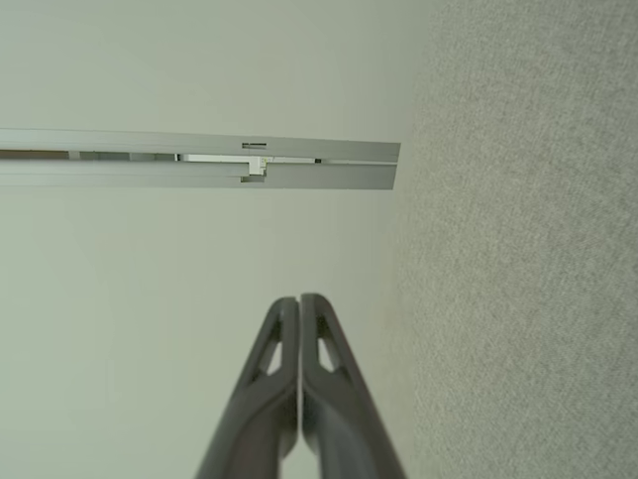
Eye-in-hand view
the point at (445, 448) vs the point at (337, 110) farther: point at (337, 110)
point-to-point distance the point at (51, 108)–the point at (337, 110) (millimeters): 397
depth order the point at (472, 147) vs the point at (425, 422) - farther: point at (425, 422)
